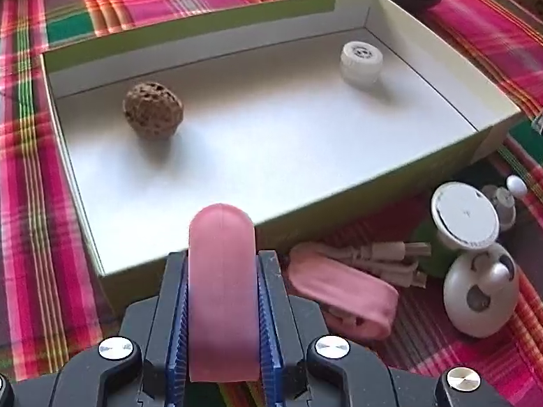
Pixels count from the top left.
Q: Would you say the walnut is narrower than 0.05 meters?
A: Yes.
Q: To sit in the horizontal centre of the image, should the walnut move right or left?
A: right
